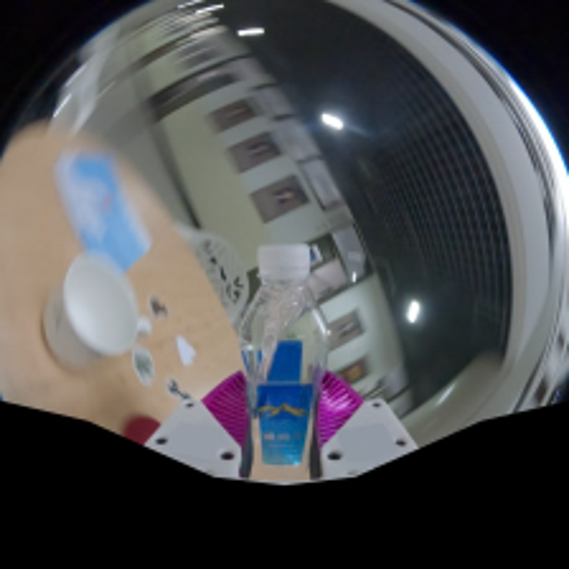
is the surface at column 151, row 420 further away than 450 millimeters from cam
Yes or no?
no
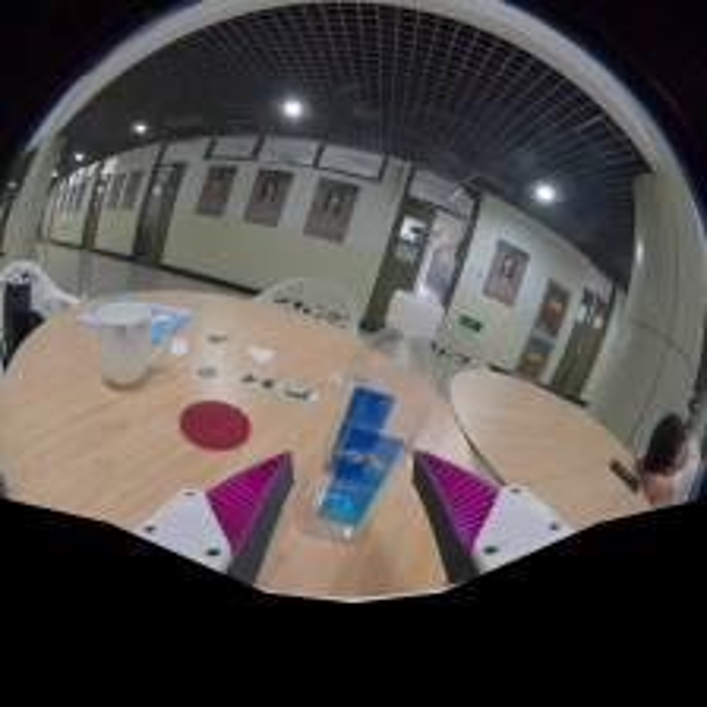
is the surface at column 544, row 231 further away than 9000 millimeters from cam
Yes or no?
no
